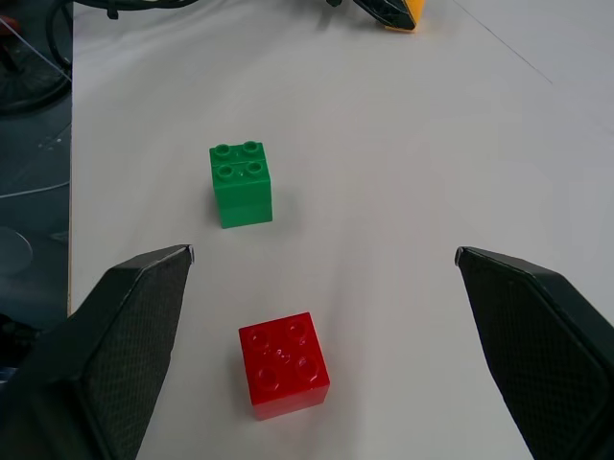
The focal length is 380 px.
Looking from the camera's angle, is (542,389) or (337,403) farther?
(337,403)

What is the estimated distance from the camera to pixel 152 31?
1.148 feet

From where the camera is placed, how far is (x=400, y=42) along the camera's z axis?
1.124 feet

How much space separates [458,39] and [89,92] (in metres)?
0.324

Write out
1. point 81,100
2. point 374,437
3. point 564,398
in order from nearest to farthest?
point 564,398 → point 374,437 → point 81,100

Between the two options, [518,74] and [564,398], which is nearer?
[564,398]

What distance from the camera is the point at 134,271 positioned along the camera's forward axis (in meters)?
0.072

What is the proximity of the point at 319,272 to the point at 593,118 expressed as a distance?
0.252m

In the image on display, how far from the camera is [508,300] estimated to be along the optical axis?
0.254 feet

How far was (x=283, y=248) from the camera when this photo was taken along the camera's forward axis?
0.213 m

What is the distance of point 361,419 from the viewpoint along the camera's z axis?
161 millimetres

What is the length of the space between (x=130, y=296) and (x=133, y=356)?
0.035 feet

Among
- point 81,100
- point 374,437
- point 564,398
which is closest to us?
point 564,398

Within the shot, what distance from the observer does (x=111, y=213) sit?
0.228 metres

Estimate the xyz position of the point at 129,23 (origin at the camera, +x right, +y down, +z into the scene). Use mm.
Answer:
(-166, -198, 359)

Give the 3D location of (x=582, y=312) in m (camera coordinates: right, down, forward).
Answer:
(0.048, 0.014, 0.064)

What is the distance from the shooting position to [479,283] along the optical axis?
0.091m

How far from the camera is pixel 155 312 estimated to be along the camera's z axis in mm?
78

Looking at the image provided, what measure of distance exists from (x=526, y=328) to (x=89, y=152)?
27.6 centimetres

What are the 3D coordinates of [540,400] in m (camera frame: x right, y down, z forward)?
(0.043, 0.031, 0.068)

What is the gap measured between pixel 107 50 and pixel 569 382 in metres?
0.393

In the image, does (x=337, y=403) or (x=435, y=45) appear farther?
(x=435, y=45)

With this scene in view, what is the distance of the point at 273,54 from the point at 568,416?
1.090 feet
